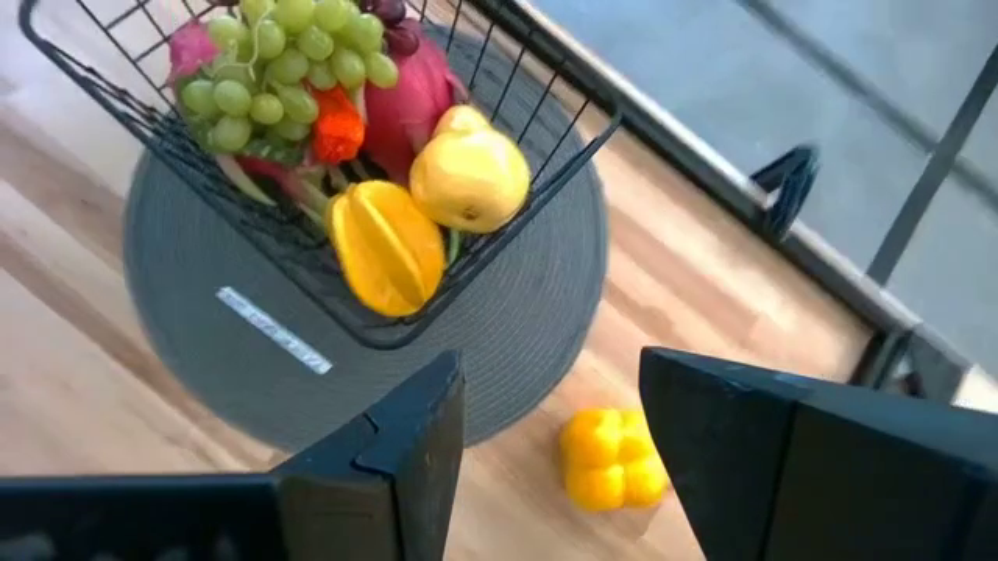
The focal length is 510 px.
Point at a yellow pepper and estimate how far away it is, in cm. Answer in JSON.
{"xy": [612, 462], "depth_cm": 34.2}
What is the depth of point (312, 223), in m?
0.398
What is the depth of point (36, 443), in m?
0.333
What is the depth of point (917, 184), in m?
1.779
